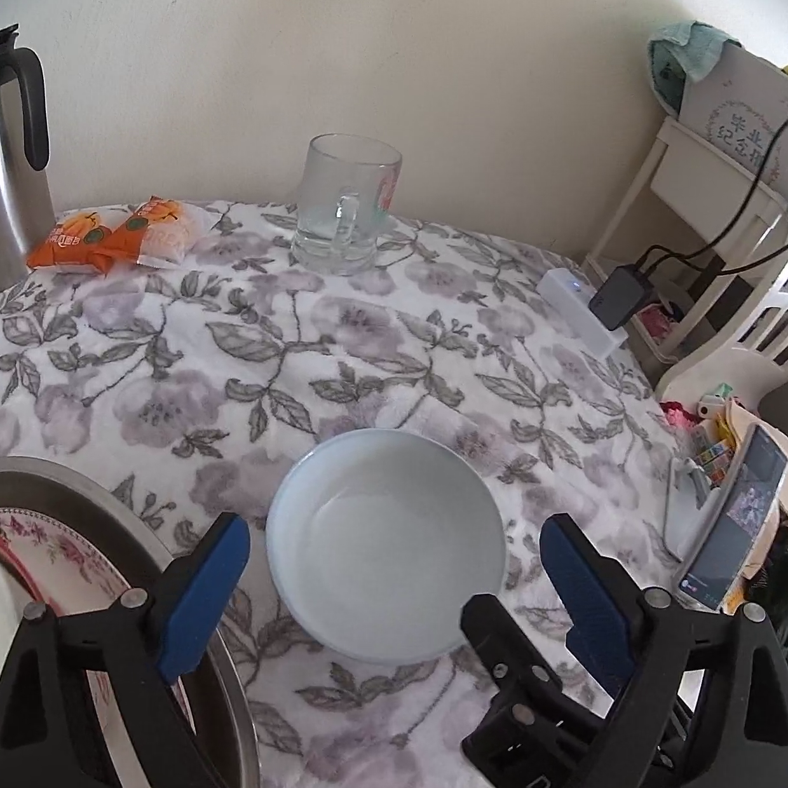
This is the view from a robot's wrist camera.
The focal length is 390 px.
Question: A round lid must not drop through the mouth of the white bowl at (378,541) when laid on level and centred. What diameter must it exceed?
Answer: 10.4cm

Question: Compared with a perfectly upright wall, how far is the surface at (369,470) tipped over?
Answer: 42 degrees

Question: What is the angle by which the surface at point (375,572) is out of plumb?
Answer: 82 degrees

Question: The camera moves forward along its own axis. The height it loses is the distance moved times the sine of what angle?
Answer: 51 degrees

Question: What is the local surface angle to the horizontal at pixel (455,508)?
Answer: 45 degrees

